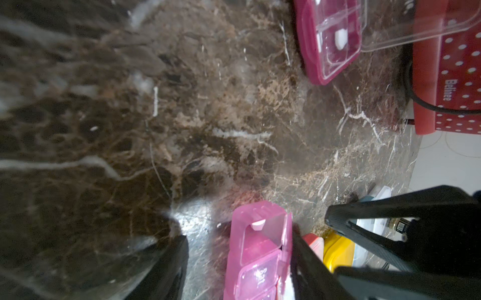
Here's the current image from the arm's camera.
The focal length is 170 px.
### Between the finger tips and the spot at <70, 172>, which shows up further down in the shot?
the finger tips

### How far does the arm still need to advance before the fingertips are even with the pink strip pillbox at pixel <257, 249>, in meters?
0.007 meters

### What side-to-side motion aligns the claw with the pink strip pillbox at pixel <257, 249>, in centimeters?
1.2 centimeters right

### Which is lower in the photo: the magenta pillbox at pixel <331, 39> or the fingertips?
the fingertips

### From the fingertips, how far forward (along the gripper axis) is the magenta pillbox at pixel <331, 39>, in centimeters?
9.3 centimeters

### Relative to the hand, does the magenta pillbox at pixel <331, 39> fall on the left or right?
right

